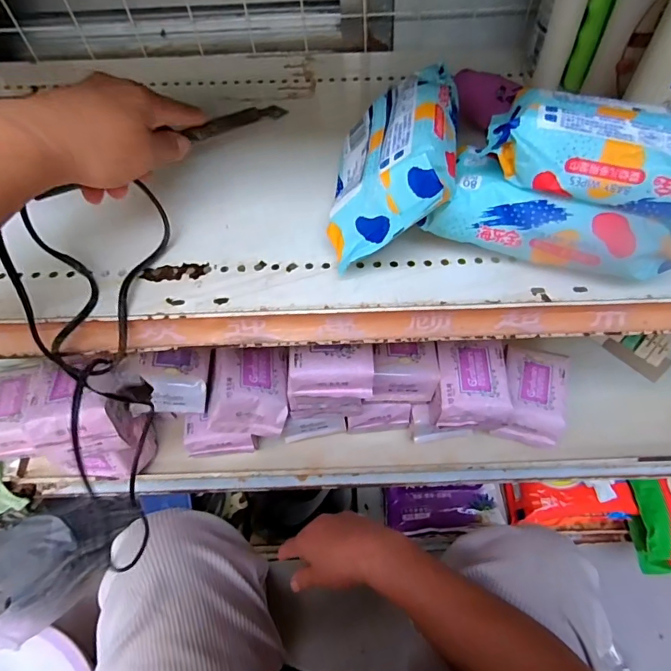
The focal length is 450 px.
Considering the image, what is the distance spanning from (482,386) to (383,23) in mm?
429

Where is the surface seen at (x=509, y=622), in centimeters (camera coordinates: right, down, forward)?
(14.4, 23.7, 35.0)

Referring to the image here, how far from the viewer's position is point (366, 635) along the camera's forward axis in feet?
2.623

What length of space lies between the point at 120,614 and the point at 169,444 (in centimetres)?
19.4

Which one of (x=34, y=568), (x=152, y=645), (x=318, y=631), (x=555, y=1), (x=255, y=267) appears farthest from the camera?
(x=318, y=631)

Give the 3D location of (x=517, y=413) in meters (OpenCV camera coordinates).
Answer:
(0.215, 0.093, 0.512)

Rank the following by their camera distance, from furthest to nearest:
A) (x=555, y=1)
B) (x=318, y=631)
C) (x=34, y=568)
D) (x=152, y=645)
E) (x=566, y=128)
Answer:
1. (x=318, y=631)
2. (x=34, y=568)
3. (x=152, y=645)
4. (x=555, y=1)
5. (x=566, y=128)

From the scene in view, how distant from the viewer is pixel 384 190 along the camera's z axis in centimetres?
28.3

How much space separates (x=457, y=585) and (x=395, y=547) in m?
0.060

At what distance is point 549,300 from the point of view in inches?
12.05

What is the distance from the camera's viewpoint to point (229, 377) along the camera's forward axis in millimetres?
477

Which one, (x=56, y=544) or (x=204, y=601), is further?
(x=56, y=544)

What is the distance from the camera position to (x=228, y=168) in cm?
40.2

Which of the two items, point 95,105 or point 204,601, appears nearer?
point 95,105

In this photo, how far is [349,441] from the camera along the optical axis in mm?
592

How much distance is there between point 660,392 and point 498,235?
46.1 centimetres

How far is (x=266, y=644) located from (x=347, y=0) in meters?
0.723

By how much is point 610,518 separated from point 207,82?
2.956 ft

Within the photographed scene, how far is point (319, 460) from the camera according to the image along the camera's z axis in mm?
578

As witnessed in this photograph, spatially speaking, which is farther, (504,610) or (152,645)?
(152,645)

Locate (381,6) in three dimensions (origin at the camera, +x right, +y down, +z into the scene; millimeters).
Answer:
(54, -366, 520)

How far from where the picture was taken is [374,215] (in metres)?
0.293

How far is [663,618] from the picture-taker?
78.2 centimetres
